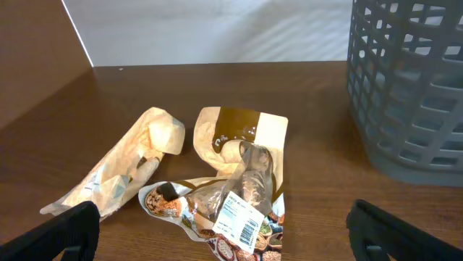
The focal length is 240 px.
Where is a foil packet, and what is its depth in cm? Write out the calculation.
Position in the image: (143, 138)
Edges: (102, 158), (135, 194)
Span in pixels = sqrt((135 - 102)**2 + (194 - 158)**2) = 49 px
Actual span ~ 6.2 cm
Distance = focal length * actual span / span in pixels = 240 * 6.2 / 49 = 30.4 cm
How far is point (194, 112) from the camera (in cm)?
44.4
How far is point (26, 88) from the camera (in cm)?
51.2
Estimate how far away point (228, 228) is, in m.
0.213
